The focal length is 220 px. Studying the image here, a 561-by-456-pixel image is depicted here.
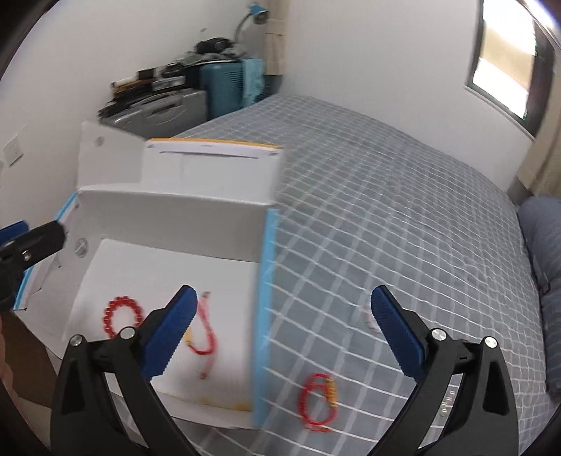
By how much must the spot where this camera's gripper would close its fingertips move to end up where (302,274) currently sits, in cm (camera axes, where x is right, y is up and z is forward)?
(2.4, -3.6, 20.6)

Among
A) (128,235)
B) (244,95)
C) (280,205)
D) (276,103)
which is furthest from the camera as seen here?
(276,103)

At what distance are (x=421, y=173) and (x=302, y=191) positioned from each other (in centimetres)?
54.3

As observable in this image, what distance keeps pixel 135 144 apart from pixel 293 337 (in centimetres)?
51.0

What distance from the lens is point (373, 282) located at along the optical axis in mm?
343

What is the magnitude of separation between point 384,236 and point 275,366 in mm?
343

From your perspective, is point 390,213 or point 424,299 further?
point 390,213

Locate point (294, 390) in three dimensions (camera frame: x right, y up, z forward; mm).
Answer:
(10, -198, 211)

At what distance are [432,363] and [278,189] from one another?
18.94 inches

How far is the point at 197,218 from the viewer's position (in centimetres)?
26.9

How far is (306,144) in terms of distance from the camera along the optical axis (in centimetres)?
71.9

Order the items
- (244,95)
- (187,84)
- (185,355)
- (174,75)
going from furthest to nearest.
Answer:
(244,95), (187,84), (174,75), (185,355)

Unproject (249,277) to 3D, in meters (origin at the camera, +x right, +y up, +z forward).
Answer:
(-0.055, -0.073, 0.316)

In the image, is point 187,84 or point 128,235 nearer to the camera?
point 128,235

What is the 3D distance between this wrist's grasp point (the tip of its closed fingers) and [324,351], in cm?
18.3

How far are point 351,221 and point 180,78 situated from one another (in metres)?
0.866

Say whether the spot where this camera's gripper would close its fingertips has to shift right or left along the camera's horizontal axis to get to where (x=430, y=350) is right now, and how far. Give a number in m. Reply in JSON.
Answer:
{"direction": "right", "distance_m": 0.053}

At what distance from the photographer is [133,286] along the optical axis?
0.877 feet

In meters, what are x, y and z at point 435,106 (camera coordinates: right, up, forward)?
(0.721, 0.588, 0.732)

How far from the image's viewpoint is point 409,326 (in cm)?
7.1

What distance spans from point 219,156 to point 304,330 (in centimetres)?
39.3

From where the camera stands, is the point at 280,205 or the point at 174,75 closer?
the point at 280,205

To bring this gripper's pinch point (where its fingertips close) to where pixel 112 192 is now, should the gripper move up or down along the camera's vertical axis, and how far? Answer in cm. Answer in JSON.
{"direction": "up", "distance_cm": 8.9}

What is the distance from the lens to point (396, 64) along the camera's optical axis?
71.0 centimetres

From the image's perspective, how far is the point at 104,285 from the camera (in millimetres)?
252

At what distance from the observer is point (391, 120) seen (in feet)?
2.969

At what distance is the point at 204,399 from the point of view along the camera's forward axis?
0.186 meters
